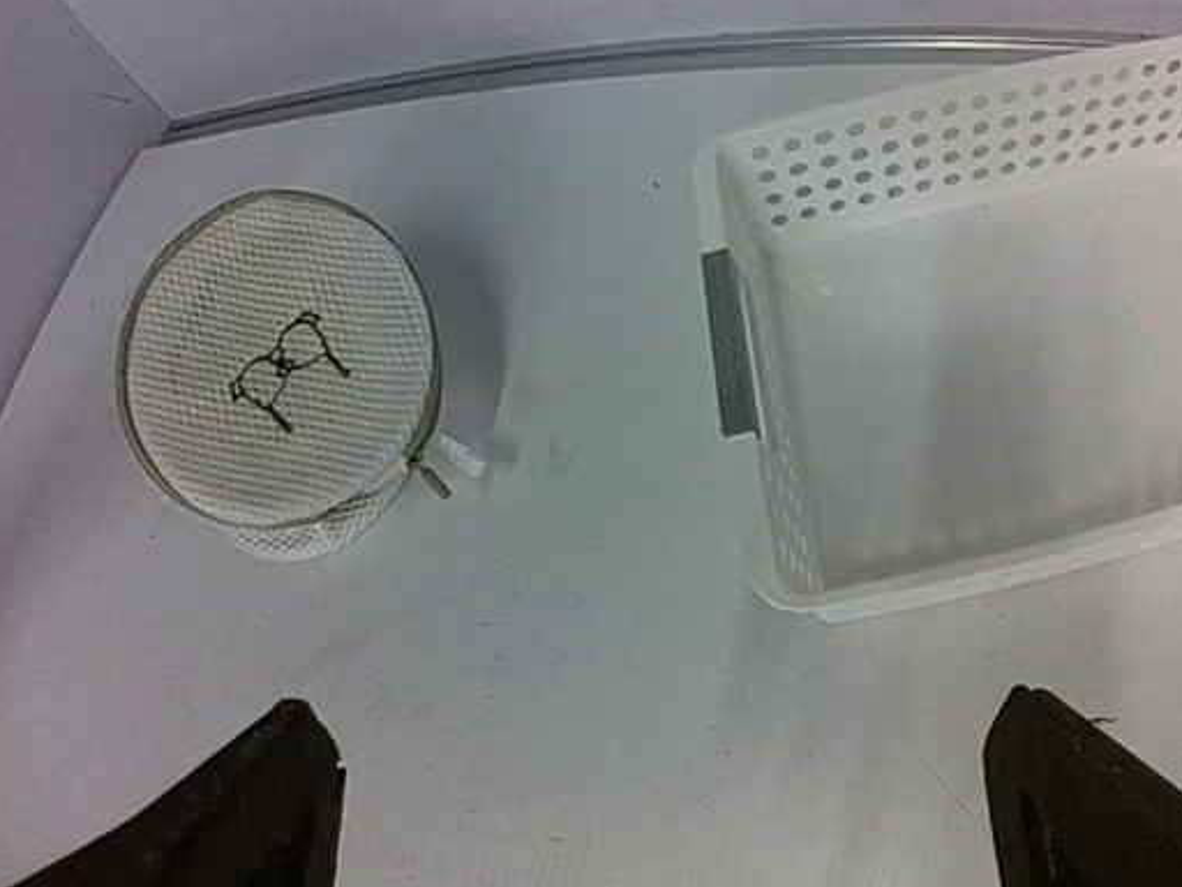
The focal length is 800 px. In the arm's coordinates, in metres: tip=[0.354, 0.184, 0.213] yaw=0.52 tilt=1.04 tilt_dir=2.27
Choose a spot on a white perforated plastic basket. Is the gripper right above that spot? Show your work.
White perforated plastic basket: at (1060, 315)
Spot straight below the gripper: (831, 774)
Offset right in the picture ≈ 0.127 m
Offset up in the picture ≈ 0.185 m
Picture right, in the arm's axes = (cos(yaw), sin(yaw)) = (cos(0.52), sin(0.52)) = (0.868, 0.497)
Picture up, in the arm's axes = (-sin(yaw), cos(yaw)) = (-0.497, 0.868)
Move = offset right * picture right + offset up * picture up = 0.127 * (0.868, 0.497) + 0.185 * (-0.497, 0.868) = (0.018, 0.224) m
Target = tip + move = (0.354, 0.184) + (0.018, 0.224) = (0.372, 0.408) m
Length of the move = sqrt(0.018^2 + 0.224^2) = 0.225 m
Lined up (within 0.02 m)? 0.225 >= 0.02, so no
